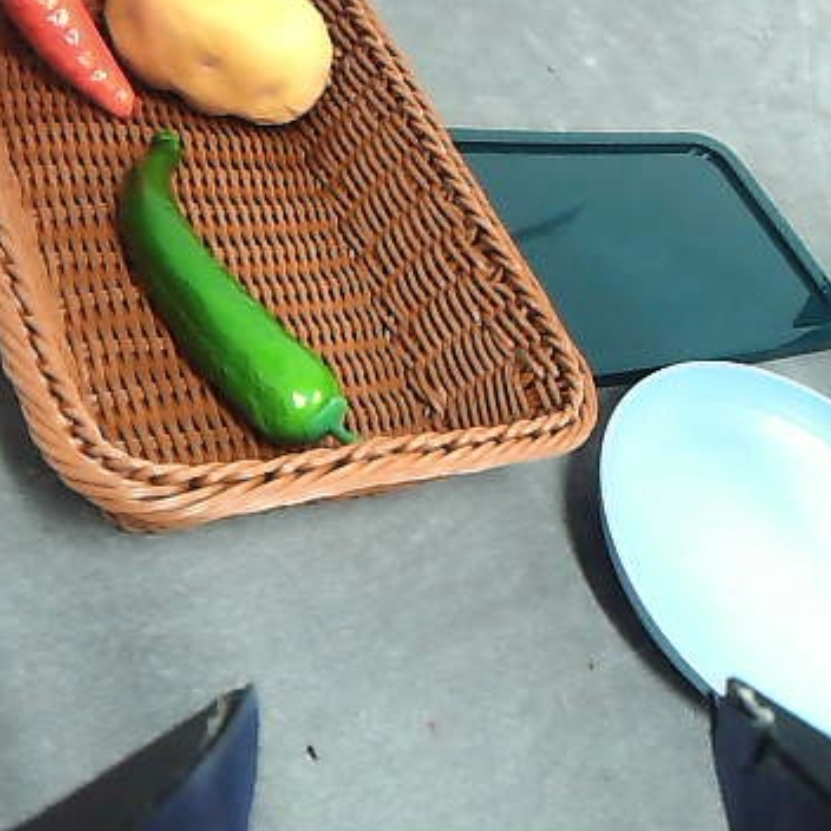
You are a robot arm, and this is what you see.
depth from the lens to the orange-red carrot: 0.397 m
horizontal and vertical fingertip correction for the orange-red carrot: Left: 0.165 m, up: 0.104 m
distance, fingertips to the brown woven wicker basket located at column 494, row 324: 0.294 m
